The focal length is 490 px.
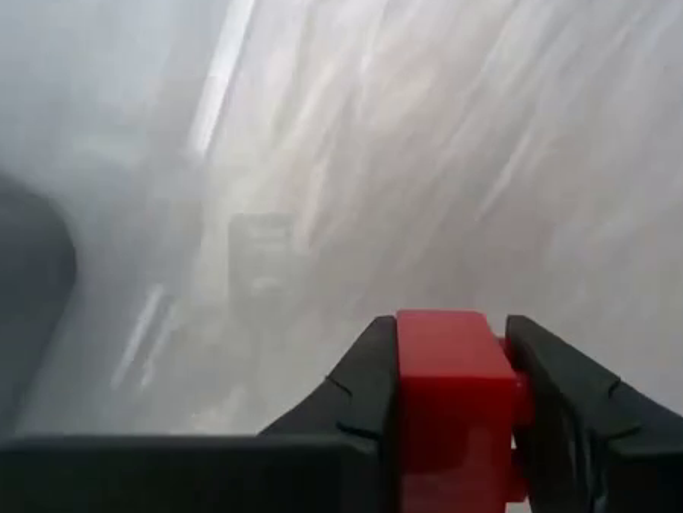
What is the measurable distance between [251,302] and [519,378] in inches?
3.75

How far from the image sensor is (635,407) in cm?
6.2

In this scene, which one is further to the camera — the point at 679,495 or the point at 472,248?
the point at 472,248

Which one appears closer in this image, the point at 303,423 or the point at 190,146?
the point at 303,423

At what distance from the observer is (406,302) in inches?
6.06

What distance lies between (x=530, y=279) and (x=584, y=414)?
95mm

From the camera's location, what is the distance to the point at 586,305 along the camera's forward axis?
0.151m

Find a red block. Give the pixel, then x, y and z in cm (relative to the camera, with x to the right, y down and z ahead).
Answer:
(452, 398), at (1.7, 2.2, 7.5)

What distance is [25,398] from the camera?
16.4 centimetres

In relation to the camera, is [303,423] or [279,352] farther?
[279,352]

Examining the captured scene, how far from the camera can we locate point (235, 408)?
6.38 inches

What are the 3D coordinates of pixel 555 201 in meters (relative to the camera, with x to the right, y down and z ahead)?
(0.067, -0.017, 0.147)

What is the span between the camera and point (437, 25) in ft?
0.461

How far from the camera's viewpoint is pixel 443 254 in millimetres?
151

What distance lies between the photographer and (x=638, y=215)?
0.479ft

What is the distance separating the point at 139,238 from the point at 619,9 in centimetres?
15.9

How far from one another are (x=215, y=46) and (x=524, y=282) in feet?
0.380

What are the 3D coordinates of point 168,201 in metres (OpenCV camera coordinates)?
(-0.051, -0.016, 0.152)
